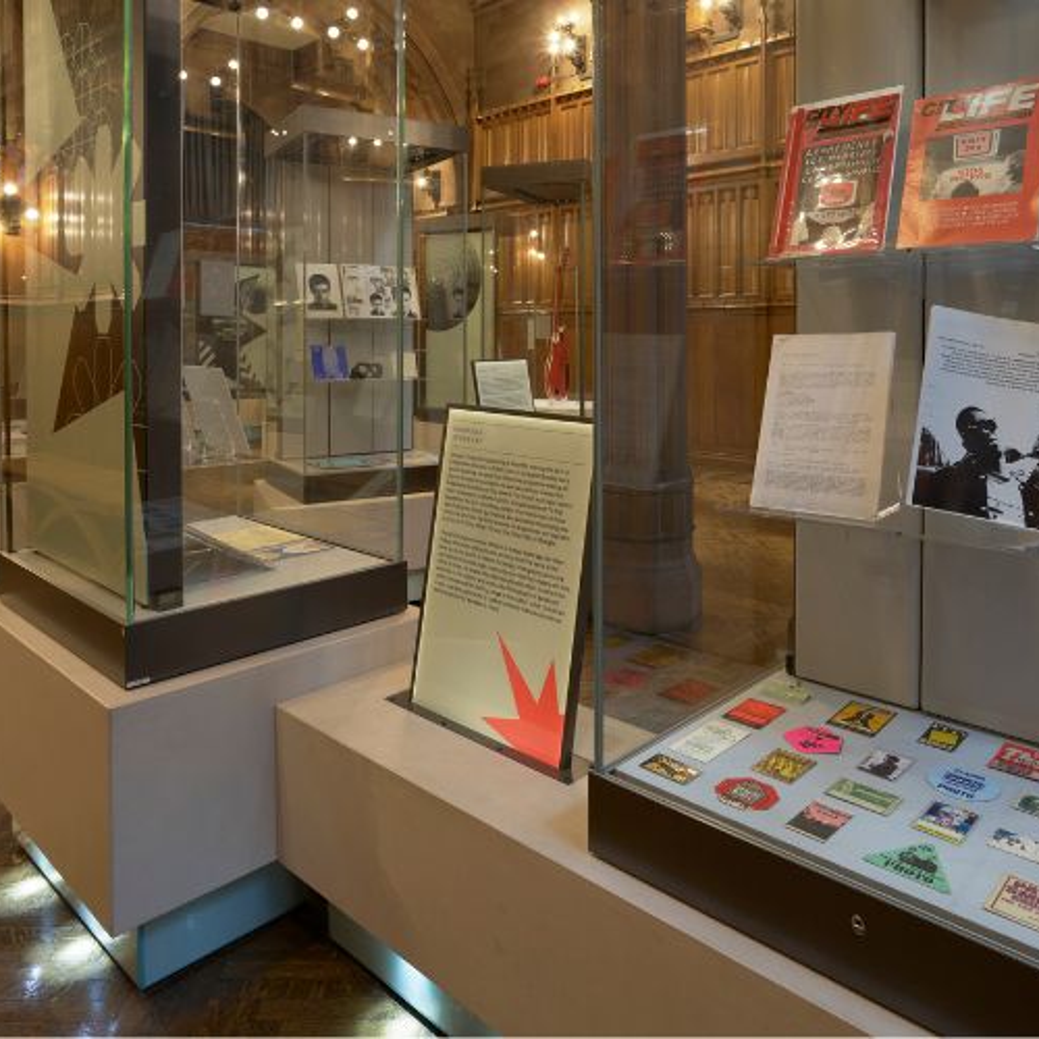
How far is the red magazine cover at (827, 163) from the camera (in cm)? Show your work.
Edge pixels: (846, 96), (826, 255)
Actual size ≈ 22.7 cm
Size in pixels = √((846 − 826)² + (255 − 96)²) = 160 px
Focal length ≈ 980 px
Depth = focal length × actual size / size in pixels = 980 × 22.7 / 160 = 139.0 cm
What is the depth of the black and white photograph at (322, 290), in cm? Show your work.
Edge pixels: (322, 263), (322, 318)
Actual size ≈ 17.1 cm
Size in pixels = 318 − 263 = 55 px
Depth = focal length × actual size / size in pixels = 980 × 17.1 / 55 = 304.7 cm
